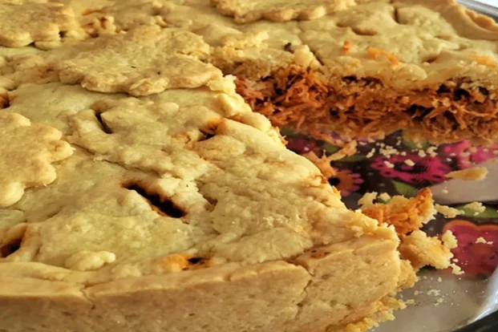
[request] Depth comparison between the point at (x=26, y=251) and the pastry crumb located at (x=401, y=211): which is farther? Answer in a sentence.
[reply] From the camera's viewpoint, the farther of the point at (x=26, y=251) and the pastry crumb located at (x=401, y=211) is the pastry crumb located at (x=401, y=211).
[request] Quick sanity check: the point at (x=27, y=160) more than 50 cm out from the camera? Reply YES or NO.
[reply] NO
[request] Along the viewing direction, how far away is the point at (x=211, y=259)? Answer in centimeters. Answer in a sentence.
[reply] The camera is separated from the point at (x=211, y=259) by 23.3 cm.
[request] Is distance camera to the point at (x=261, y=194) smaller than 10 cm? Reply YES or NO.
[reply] NO
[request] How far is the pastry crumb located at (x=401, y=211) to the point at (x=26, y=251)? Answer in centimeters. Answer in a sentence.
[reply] The straight-line distance between the pastry crumb located at (x=401, y=211) and the point at (x=26, y=251) is 11.4 cm.
